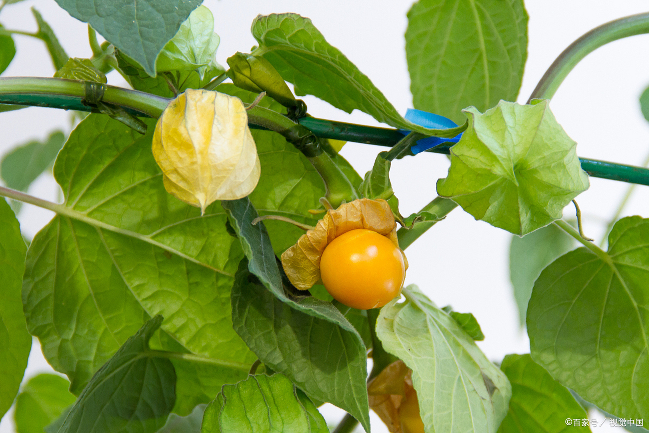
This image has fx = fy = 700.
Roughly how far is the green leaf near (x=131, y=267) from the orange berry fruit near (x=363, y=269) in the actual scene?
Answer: About 0.074m.
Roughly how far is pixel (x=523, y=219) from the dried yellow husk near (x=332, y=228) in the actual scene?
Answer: About 0.041m.
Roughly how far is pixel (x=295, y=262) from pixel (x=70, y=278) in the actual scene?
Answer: About 0.072m.
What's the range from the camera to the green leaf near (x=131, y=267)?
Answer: About 0.191m.
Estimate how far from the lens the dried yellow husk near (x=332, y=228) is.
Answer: About 0.156m.
